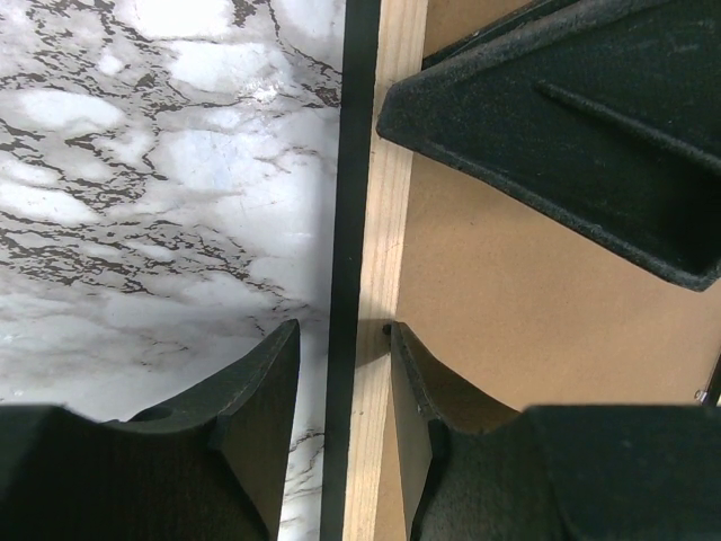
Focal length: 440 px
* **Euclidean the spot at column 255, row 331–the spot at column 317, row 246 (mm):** 35
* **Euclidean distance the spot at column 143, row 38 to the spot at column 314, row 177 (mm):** 58
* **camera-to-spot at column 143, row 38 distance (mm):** 107
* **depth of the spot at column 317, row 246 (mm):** 149
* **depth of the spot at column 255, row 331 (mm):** 148
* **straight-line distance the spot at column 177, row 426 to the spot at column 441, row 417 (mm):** 40
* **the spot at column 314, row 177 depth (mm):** 141
